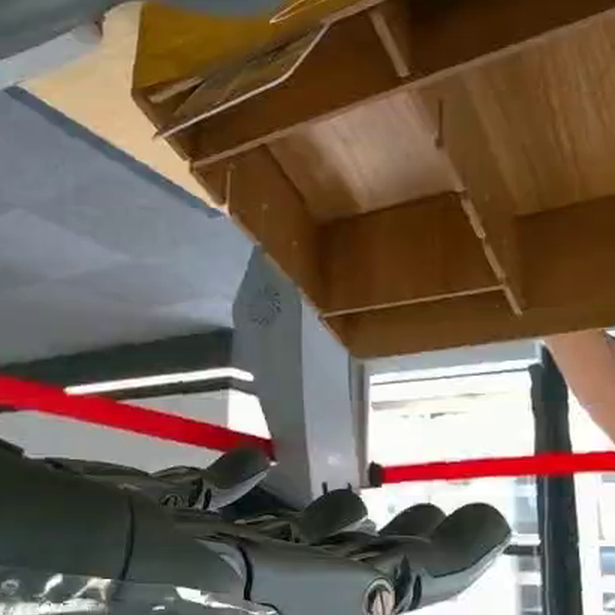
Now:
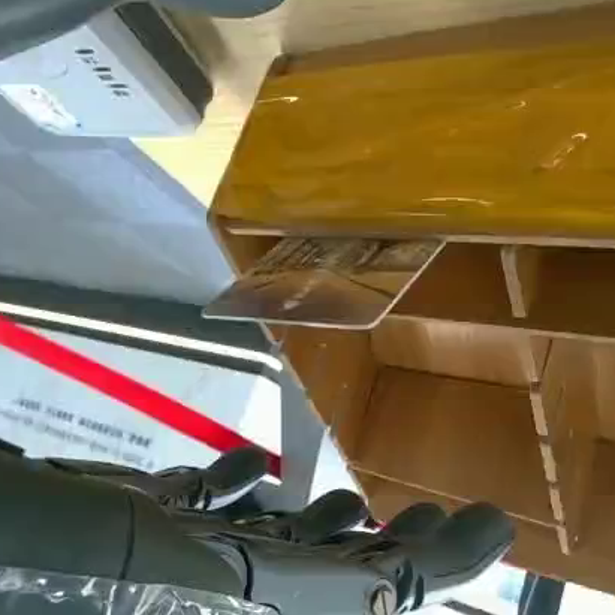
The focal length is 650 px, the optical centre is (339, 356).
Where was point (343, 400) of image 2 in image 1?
[297, 255]
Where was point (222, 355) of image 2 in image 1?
[188, 382]
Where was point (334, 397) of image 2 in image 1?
[289, 252]
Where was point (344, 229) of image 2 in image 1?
[245, 52]
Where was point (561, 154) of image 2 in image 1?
out of view
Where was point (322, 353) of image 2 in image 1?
[265, 213]
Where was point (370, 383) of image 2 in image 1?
[315, 242]
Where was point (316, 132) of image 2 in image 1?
out of view
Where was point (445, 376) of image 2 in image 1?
[377, 212]
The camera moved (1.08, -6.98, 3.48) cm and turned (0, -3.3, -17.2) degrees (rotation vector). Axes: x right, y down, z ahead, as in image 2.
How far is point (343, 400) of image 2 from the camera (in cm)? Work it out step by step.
Same point in image 1: (297, 255)
Lens distortion: small
With the camera's turn undone = (297, 255) rotated by (0, 3.3, 17.2) degrees = (366, 253)
Shift in y = 253 - 400 = -147 px
Pixels from centre = 253 - 356 = -103 px
Depth = (focal length · move down - pixels from centre · move ahead) / shift = (650 · (-6.98) - (-103) · 3.48) / (-147) = (-4537 - (-358.44)) / (-147) = -4178.56 / (-147) = 28.4 cm
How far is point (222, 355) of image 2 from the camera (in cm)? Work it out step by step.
Same point in image 1: (188, 382)
Lens distortion: small
With the camera's turn undone = (188, 382) rotated by (0, 3.3, 17.2) degrees = (226, 342)
Shift in y = 342 - 355 = -13 px
Pixels from centre = 342 - 356 = -14 px
Depth = (focal length · move down - pixels from centre · move ahead) / shift = (650 · (-6.98) - (-14) · 3.48) / (-13) = (-4537 - (-48.72)) / (-13) = -4488.28 / (-13) = 345.3 cm
